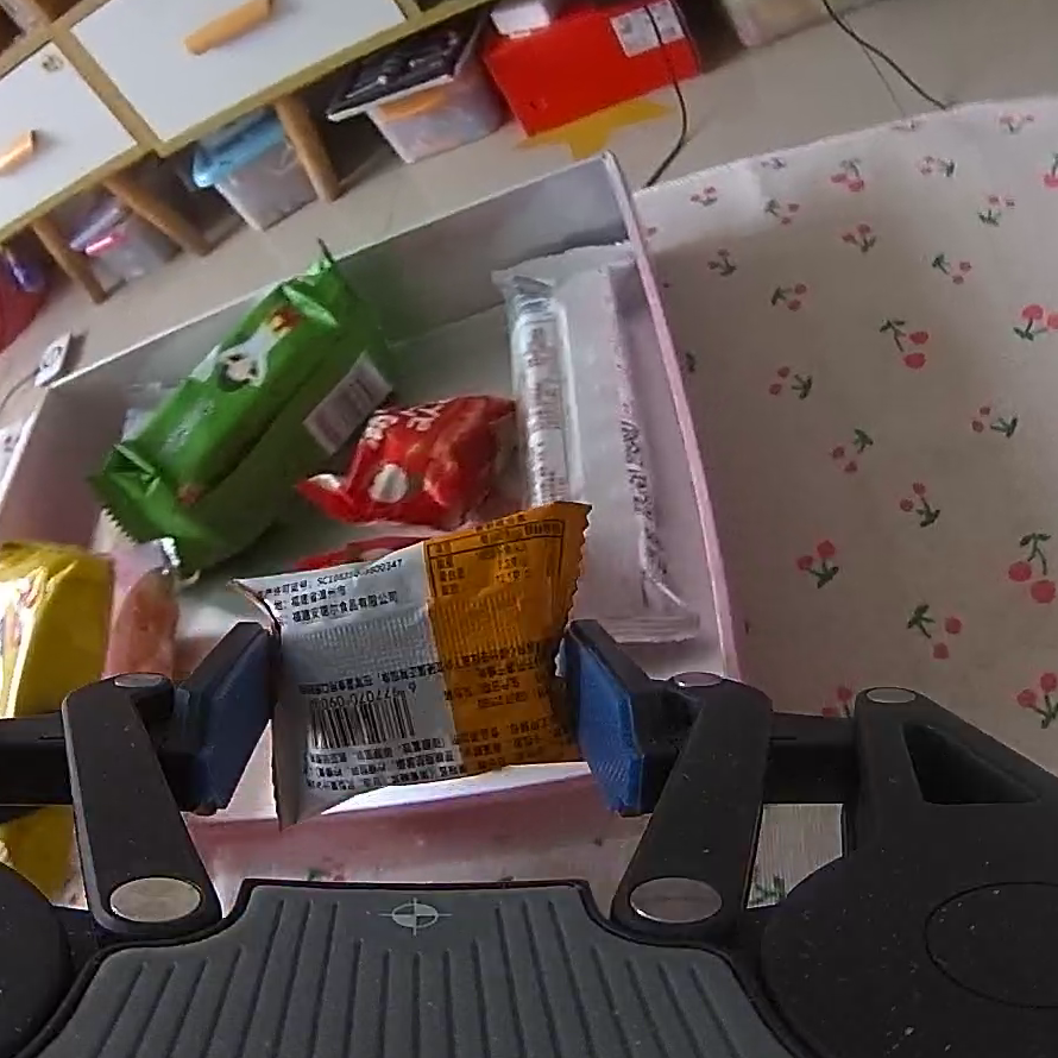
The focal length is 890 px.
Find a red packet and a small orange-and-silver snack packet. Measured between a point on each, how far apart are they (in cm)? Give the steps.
Red packet: at (429, 457), depth ≈ 23.5 cm
Small orange-and-silver snack packet: at (429, 666), depth ≈ 12.9 cm
Difference across the image ≈ 2.8 cm
Depth difference = 23.5 − 12.9 = 10.6 cm
Straight-line distance = √(difference across the image² + depth difference²) = √(2.8² + 10.6²) = 11.0 cm
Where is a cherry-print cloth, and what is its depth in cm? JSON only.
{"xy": [1011, 439], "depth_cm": 19.0}
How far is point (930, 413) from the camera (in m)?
0.208
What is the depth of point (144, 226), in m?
1.228
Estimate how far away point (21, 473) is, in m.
0.328
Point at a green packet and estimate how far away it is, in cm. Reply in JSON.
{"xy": [249, 415], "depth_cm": 27.0}
